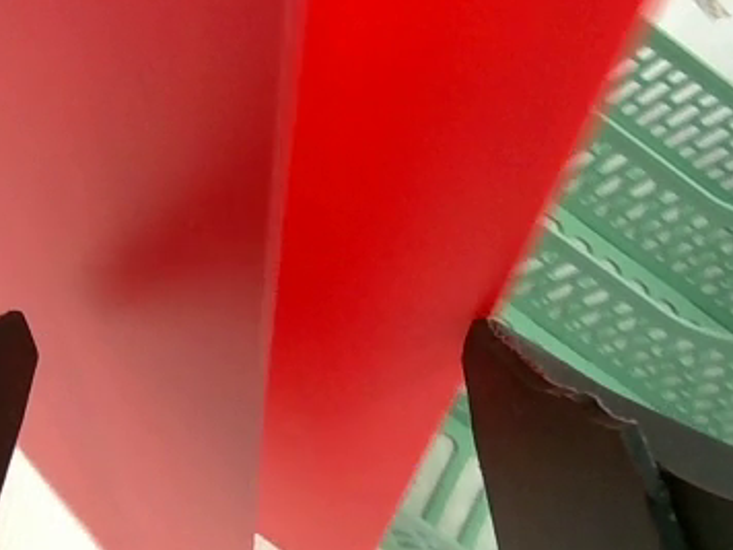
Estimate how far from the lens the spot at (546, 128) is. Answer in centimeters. 11.6
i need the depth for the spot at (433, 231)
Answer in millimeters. 140
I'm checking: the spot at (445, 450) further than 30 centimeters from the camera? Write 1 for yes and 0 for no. 1
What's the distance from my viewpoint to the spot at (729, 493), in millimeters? 77
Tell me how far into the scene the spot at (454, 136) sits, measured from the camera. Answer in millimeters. 123
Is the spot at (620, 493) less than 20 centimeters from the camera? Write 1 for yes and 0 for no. 1
